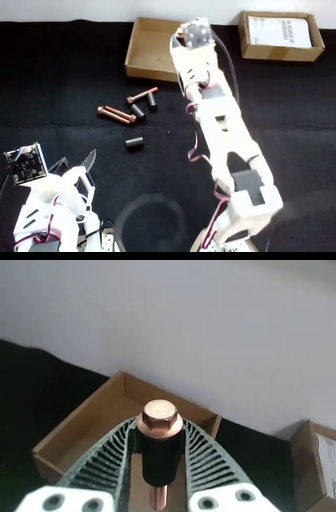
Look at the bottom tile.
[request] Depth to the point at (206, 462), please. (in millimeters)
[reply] It's about 95 millimeters away.
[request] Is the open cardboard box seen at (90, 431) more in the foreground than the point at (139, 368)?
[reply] Yes.
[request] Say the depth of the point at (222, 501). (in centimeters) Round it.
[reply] Close to 7 centimeters.
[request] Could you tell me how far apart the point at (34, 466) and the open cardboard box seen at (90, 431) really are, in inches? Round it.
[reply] It comes to 3 inches.
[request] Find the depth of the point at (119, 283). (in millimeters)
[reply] Depth: 306 millimeters.
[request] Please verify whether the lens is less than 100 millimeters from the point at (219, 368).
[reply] No.
